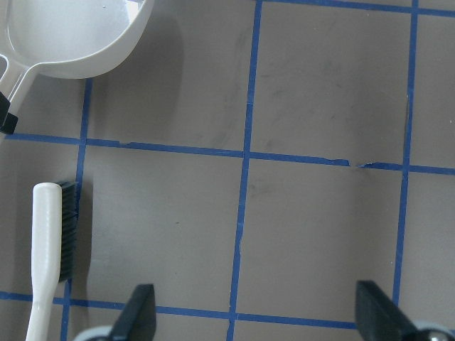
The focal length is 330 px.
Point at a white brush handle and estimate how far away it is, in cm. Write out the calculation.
Location: (46, 224)
Opposite edges: (31, 261), (59, 262)
Apparent size = sqrt((59 - 31)**2 + (262 - 261)**2) = 28 px
Physical size ~ 3.5 cm
Distance = focal length * physical size / apparent size = 330 * 3.5 / 28 = 41.2 cm
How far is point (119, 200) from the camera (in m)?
0.489
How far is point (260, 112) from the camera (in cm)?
49.2
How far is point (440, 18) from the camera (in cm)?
49.6
